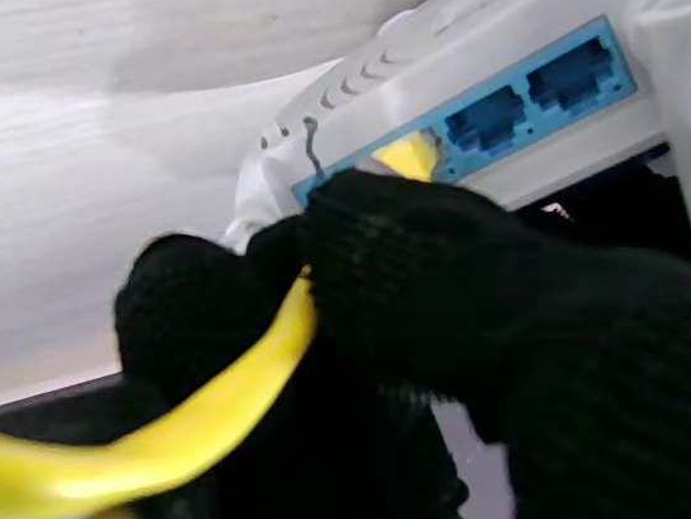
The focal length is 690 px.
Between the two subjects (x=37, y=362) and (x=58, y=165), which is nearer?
(x=58, y=165)

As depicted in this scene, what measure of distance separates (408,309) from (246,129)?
17.8cm

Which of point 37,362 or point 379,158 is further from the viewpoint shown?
point 37,362

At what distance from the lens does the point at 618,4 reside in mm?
112

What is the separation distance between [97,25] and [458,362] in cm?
13.7

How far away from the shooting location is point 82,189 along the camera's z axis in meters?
0.237

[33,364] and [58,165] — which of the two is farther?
[33,364]

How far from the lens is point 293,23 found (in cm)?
20.4

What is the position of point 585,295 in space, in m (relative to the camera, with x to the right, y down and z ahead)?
(0.024, 0.004, 0.070)

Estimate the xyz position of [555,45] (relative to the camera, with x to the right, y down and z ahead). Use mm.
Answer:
(35, -35, 117)

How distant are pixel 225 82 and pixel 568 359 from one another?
0.172 metres

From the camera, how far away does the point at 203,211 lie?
0.976 ft

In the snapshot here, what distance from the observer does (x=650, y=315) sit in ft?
0.211

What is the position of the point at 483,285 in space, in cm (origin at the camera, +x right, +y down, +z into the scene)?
(1.6, 0.3, 7.8)

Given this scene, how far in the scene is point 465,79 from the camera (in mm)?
125

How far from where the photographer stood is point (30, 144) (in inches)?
7.90

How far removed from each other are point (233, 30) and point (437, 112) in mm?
90

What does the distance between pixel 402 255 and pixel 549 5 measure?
2.23 inches

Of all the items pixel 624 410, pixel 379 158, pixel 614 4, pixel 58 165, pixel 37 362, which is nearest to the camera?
pixel 624 410

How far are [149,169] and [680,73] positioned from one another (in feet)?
0.609

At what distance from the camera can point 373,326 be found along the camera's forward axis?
0.287 feet

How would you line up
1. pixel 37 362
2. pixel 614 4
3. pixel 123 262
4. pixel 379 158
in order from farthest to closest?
pixel 37 362, pixel 123 262, pixel 379 158, pixel 614 4

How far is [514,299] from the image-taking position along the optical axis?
0.245 feet
